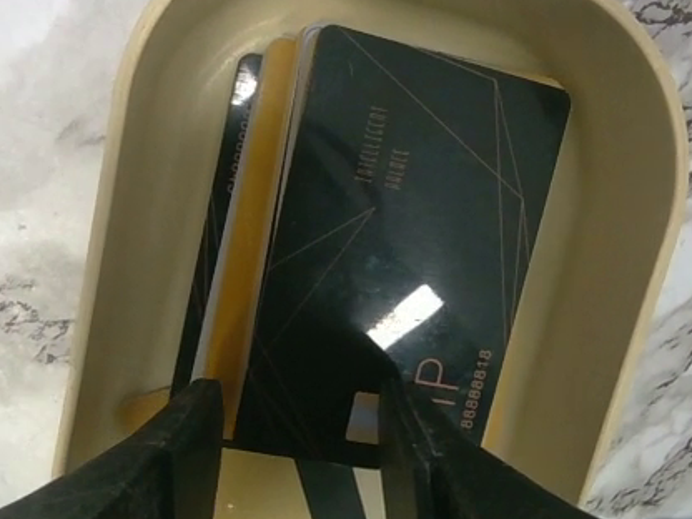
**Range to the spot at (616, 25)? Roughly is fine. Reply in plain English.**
13 cm from the camera.

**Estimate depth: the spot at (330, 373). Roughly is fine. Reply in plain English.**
Looks like 14 cm.

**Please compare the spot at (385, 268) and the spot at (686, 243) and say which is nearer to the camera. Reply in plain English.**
The spot at (385, 268) sits closer.

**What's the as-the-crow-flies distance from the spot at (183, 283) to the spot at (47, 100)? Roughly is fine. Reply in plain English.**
~5 cm

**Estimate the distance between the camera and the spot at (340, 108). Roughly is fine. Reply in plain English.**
Approximately 14 cm.

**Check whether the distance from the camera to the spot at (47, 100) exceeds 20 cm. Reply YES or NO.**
NO

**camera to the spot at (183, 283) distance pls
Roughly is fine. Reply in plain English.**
Approximately 15 cm.

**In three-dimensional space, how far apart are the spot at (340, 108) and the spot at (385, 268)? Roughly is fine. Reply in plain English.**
I'd say 3 cm.

